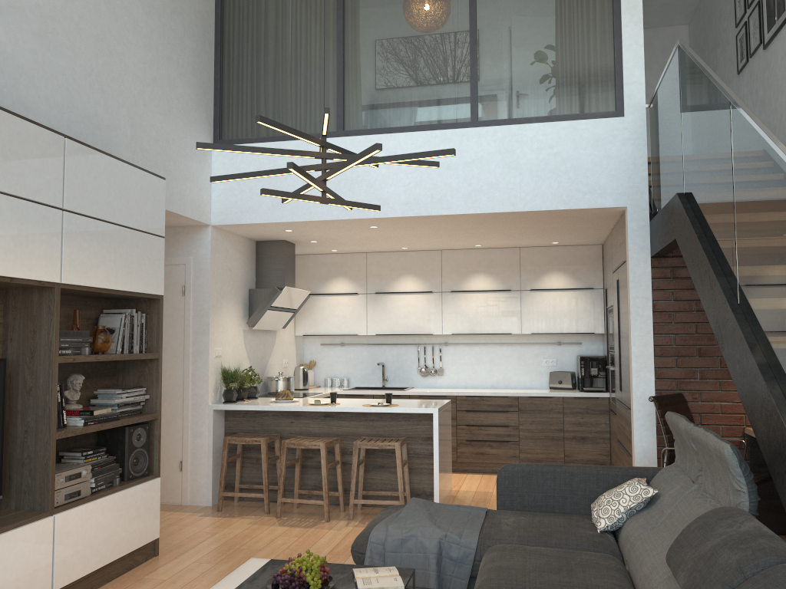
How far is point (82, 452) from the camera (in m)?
4.01
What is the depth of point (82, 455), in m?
4.01
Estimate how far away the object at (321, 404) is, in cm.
581.0
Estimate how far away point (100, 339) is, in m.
4.03
